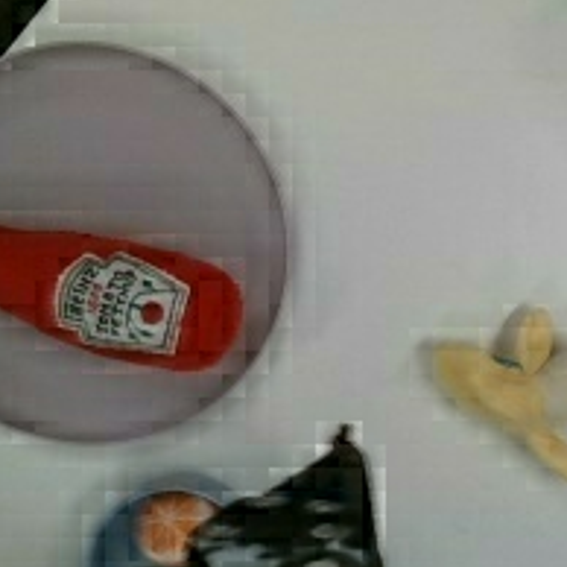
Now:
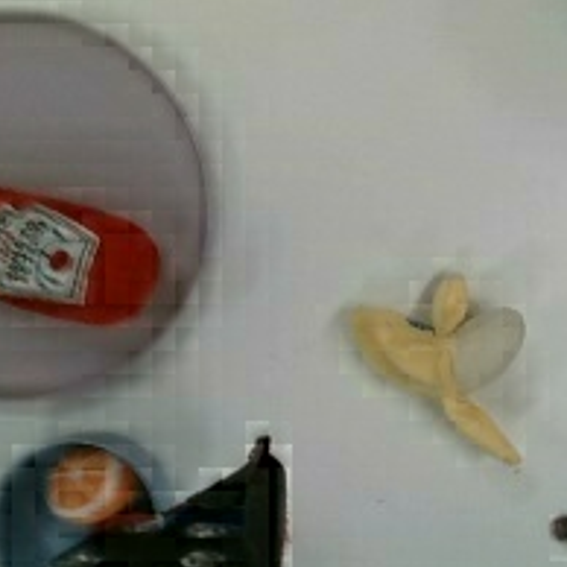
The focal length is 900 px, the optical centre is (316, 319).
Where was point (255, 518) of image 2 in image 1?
on the gripper
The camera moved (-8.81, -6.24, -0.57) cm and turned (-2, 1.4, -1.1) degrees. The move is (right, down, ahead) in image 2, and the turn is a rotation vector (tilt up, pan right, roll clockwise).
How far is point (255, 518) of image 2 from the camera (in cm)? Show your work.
Same point in image 1: it moves with the camera, so can't triangulate
Estimated depth ≈ 12.6 cm
